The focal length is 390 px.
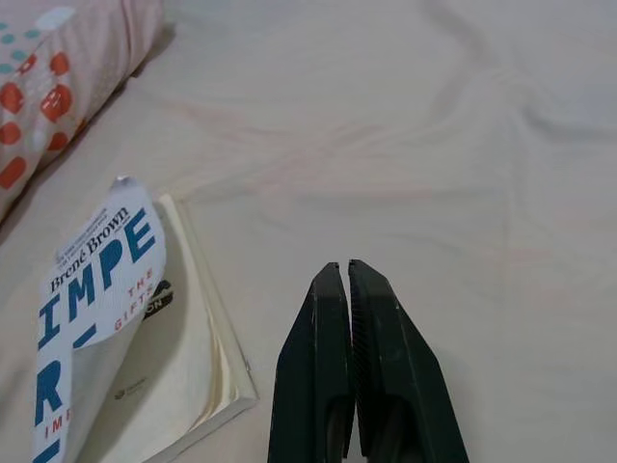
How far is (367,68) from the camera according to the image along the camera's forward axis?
1.198 ft

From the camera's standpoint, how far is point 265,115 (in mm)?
378

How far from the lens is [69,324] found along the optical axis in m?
0.28

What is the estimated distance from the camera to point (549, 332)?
16.7 centimetres

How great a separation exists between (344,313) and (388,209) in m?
0.18

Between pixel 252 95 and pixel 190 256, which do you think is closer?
pixel 190 256

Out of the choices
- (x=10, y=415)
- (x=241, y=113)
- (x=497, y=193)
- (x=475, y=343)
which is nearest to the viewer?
(x=475, y=343)

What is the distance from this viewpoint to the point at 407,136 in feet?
0.96

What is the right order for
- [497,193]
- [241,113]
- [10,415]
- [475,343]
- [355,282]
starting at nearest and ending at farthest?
[355,282] < [475,343] < [497,193] < [10,415] < [241,113]

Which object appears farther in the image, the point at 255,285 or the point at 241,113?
the point at 241,113

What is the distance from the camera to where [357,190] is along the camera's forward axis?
0.917 ft

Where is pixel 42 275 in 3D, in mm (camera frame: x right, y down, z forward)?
(-246, 42, 354)

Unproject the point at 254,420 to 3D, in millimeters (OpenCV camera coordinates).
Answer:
(-30, 105, 213)

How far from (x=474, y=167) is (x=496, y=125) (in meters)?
0.04

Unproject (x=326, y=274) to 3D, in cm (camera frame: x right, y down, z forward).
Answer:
(0.4, 1.1, 9.5)

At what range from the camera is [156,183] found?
1.223 ft

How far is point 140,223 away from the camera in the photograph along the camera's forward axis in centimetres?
28.5

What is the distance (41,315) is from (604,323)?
366 mm

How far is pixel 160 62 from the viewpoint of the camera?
0.54 meters

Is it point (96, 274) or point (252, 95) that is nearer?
point (96, 274)

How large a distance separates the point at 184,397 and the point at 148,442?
30mm

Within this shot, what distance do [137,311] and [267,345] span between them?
0.08 m

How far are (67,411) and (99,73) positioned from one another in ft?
1.34
